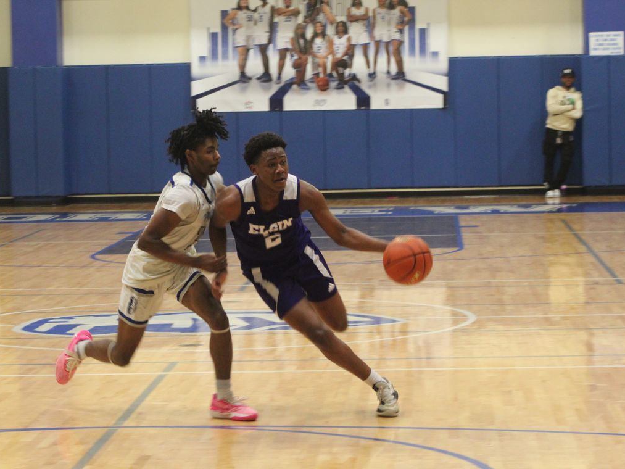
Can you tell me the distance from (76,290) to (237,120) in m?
15.3

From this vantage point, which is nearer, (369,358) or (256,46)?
(369,358)

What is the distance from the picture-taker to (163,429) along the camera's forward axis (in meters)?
8.76

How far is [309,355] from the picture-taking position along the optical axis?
11.5 m

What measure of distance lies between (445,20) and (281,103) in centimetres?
310

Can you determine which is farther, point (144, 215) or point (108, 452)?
point (144, 215)

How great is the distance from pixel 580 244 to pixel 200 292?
11.8m

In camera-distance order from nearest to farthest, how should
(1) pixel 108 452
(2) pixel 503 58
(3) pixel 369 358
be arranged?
(1) pixel 108 452 → (3) pixel 369 358 → (2) pixel 503 58

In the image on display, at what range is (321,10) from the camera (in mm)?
31328

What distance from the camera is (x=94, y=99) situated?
32.2 meters

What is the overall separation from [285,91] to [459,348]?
2016cm

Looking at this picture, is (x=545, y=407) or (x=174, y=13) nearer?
(x=545, y=407)

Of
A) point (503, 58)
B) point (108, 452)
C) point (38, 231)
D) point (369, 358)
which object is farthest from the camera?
point (503, 58)

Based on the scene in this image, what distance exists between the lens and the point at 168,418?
9127 mm

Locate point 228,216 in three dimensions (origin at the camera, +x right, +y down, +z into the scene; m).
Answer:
(-0.41, -0.09, 9.10)

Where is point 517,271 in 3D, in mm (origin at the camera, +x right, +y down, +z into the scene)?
(1919, 344, 17386)

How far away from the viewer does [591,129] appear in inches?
1193

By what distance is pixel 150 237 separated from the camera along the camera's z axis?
8839mm

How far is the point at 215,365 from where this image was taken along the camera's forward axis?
923 centimetres

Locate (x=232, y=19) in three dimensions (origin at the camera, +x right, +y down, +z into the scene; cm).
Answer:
(-137, -368, 3174)

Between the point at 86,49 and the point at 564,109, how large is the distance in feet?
28.5

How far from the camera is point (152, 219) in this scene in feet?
29.2

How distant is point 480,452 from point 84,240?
1607 cm
